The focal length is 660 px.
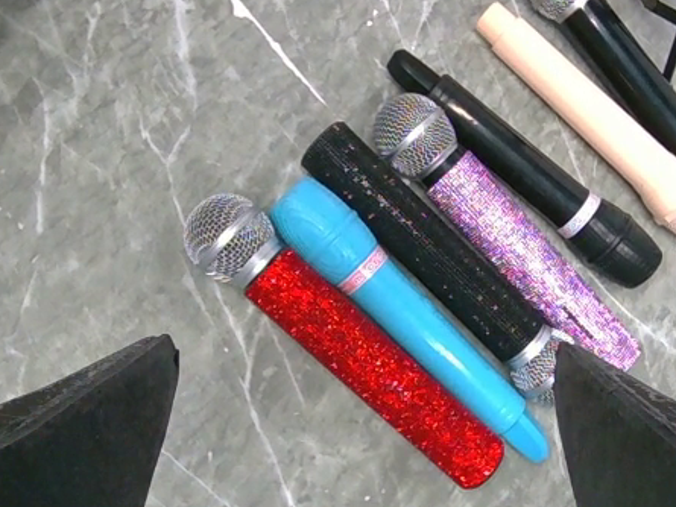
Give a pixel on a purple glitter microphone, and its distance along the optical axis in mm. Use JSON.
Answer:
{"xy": [523, 260], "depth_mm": 425}

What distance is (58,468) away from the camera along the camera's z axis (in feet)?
0.33

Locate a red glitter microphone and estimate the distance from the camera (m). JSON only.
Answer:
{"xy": [356, 351], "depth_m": 0.386}

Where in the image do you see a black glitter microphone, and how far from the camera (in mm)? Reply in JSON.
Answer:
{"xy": [418, 236], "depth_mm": 412}

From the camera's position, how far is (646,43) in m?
0.54

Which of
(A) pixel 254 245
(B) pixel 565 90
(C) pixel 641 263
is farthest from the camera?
(B) pixel 565 90

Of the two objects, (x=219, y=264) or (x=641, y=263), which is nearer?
(x=219, y=264)

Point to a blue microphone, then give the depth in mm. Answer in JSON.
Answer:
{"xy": [401, 311], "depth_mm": 399}

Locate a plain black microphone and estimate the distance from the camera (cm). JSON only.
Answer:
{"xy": [523, 169], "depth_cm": 44.6}

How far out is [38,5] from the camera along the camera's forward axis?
0.43 meters

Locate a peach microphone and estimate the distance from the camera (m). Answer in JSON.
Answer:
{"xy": [590, 116], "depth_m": 0.472}

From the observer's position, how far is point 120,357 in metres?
0.13

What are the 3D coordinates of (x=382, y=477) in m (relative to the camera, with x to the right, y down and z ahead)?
(0.028, 0.141, 0.405)

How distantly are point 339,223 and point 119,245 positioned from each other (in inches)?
5.21

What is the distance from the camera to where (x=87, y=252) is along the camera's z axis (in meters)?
0.40

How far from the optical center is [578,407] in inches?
4.93

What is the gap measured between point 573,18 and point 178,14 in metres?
0.29

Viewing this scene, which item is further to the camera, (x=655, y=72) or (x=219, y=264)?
(x=655, y=72)

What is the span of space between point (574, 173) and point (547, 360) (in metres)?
0.17

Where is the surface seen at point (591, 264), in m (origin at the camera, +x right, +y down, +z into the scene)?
(0.181, 0.008, 0.453)

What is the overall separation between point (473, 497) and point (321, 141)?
0.812 feet

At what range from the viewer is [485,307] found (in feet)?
1.34

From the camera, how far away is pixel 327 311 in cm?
38.6
